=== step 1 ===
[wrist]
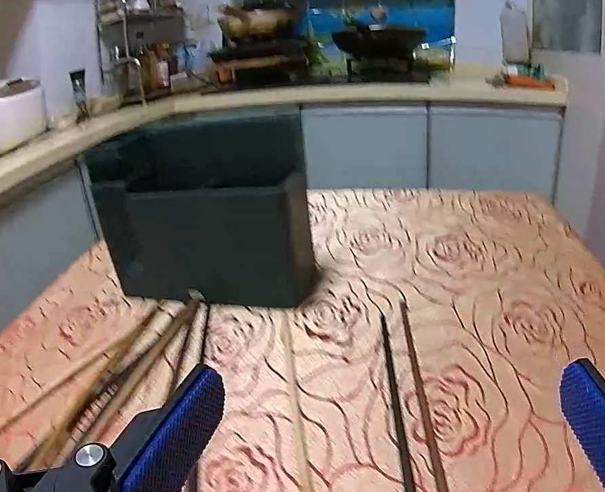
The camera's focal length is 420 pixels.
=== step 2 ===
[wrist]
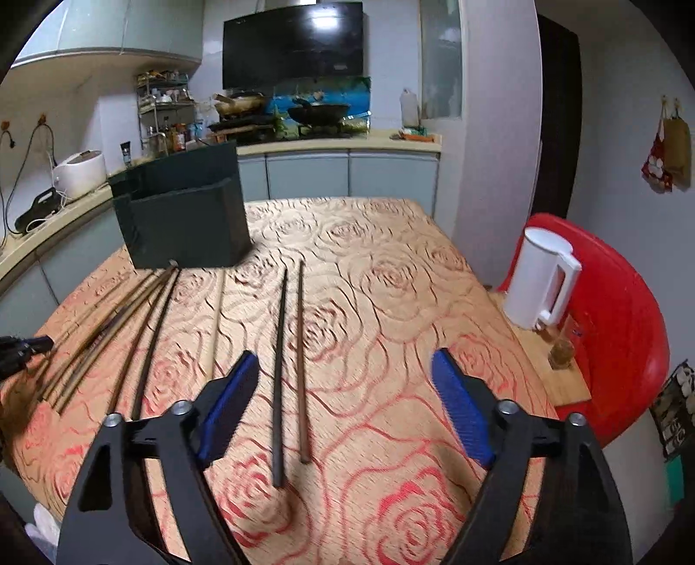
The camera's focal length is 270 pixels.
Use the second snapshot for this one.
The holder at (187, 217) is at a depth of 30 centimetres.
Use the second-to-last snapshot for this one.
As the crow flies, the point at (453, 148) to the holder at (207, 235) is 93 centimetres.
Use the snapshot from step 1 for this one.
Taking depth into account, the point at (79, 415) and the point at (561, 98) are 122 centimetres apart.
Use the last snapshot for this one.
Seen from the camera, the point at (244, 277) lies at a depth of 32 centimetres.
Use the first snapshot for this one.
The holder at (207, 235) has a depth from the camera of 36 centimetres.
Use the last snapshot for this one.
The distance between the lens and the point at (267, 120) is 124 centimetres.
